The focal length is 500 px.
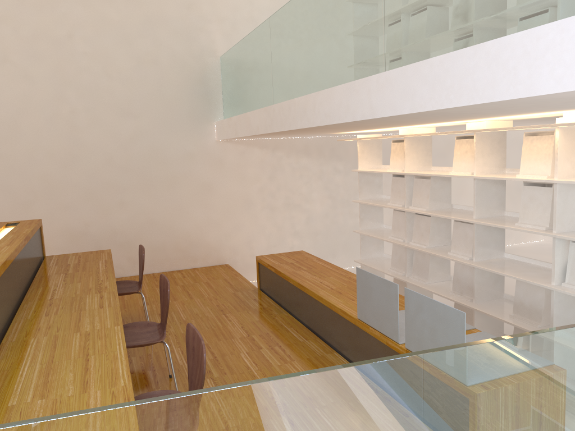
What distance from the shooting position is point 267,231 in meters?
6.44

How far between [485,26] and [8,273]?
259 cm

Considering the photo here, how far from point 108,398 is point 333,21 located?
2555 millimetres

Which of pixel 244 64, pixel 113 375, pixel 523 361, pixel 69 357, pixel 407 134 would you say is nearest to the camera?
pixel 523 361

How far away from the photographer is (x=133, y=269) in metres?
5.89

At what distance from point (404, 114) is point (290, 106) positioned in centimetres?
148

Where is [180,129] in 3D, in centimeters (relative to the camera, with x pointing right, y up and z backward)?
(-127, 102, -591)

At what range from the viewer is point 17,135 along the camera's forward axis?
5312 millimetres

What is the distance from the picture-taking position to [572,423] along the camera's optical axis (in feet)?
5.74

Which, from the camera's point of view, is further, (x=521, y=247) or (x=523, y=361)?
(x=521, y=247)

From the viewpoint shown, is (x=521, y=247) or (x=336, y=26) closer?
(x=336, y=26)

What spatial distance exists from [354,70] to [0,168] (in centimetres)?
416

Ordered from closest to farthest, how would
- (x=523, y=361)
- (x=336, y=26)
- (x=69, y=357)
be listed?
(x=523, y=361), (x=69, y=357), (x=336, y=26)

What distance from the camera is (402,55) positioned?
2525mm

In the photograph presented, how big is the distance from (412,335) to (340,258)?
4.31 meters

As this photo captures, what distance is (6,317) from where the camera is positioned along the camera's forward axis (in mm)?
2480

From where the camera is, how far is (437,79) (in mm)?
2121

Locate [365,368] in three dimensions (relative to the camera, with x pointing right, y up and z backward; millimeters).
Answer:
(234, -457, -1487)

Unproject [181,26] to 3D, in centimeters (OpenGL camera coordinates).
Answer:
(-123, 220, -579)

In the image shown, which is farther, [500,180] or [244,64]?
[244,64]

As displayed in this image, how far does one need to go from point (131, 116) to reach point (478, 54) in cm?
460

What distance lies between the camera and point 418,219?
4.51m

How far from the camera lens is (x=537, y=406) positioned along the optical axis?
5.55 feet
